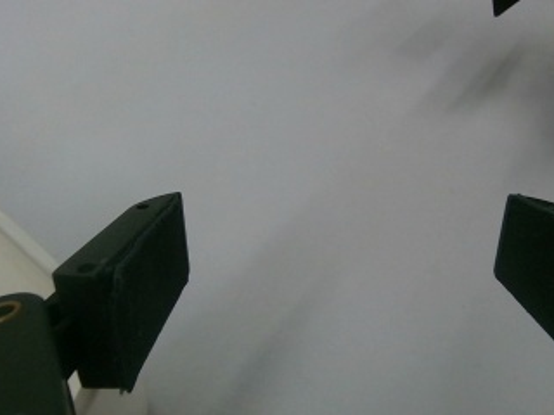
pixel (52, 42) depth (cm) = 28.0
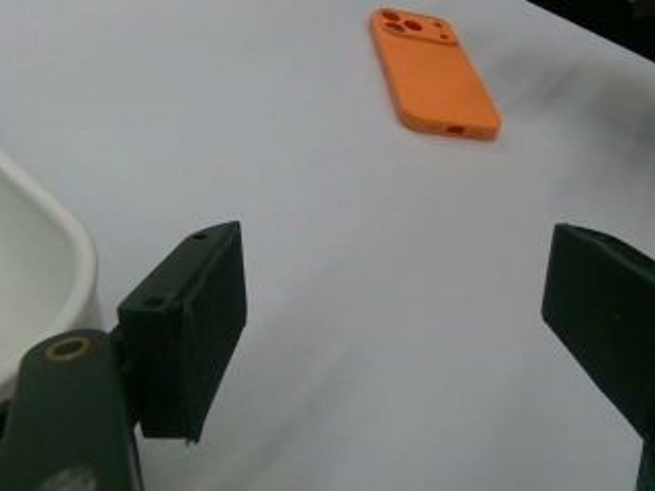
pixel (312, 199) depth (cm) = 23.7
